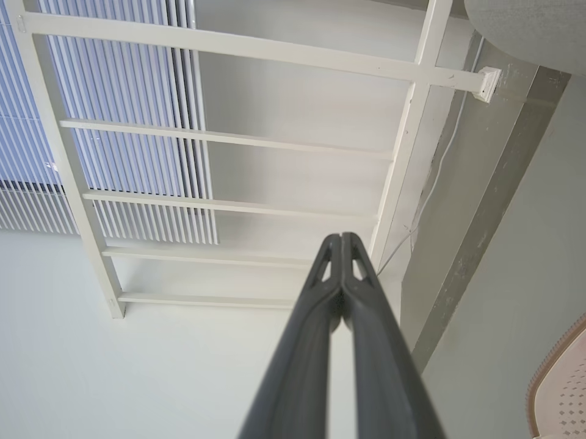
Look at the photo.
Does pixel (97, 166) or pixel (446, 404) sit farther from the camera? pixel (97, 166)
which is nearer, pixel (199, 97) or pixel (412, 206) pixel (199, 97)
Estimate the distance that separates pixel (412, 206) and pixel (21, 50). 111.7 centimeters
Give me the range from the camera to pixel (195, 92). 83.5 centimeters
